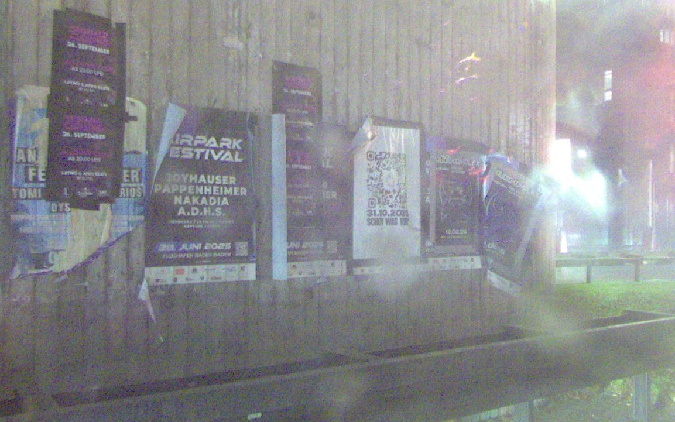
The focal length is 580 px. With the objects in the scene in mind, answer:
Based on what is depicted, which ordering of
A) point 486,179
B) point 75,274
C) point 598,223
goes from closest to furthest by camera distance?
point 75,274 < point 486,179 < point 598,223

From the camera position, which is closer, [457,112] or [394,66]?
[394,66]

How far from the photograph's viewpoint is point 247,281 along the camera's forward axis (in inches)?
115

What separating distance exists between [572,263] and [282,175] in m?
11.4

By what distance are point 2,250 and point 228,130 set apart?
3.82 feet

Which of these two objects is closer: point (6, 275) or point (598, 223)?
point (6, 275)

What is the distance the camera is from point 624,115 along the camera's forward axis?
45.5 metres

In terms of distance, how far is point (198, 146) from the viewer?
278cm

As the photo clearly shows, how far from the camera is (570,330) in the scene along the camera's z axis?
737cm

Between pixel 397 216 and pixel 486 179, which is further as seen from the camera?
pixel 486 179

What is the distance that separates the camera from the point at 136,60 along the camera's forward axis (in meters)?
2.58

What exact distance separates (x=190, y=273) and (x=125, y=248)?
1.16ft

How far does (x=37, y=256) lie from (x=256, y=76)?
138 centimetres

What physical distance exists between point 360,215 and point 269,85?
3.04ft

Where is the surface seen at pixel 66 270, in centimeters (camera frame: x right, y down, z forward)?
(-117, 25, 237)

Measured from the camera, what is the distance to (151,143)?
2.61 metres

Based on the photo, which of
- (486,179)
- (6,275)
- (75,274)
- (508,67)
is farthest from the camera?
(508,67)

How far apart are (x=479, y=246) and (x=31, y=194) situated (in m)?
2.86

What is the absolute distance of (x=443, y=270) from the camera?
12.8ft

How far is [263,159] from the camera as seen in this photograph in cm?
300

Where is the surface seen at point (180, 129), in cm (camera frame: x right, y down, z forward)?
(-76, -38, 273)

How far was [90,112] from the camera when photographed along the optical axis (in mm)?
2447

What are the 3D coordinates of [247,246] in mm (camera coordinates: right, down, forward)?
(-469, 175, 2938)
